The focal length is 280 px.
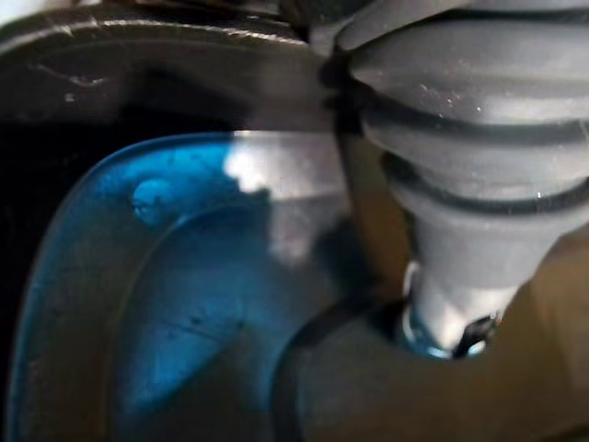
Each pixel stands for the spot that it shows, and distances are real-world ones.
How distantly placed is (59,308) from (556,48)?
190 millimetres

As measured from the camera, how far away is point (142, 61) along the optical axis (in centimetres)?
9.0

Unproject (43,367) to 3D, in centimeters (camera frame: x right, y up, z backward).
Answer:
(-10.9, -5.8, -11.5)

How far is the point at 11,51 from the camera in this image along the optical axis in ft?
0.252

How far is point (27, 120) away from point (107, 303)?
0.293ft

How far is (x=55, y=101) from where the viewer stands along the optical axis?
10.4 centimetres

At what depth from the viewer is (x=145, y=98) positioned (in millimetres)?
113

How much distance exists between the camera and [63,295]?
0.129m

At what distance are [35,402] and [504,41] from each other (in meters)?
0.188

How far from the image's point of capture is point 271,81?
105 millimetres

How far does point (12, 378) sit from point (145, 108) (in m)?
0.108

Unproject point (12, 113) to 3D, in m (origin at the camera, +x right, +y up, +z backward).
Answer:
(-0.107, 0.042, -0.101)

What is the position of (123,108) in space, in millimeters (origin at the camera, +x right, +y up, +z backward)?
(-75, 50, -117)

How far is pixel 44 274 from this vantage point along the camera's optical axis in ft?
0.406

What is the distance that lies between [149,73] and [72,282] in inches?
4.14

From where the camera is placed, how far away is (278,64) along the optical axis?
95 mm

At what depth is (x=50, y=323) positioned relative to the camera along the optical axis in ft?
0.398
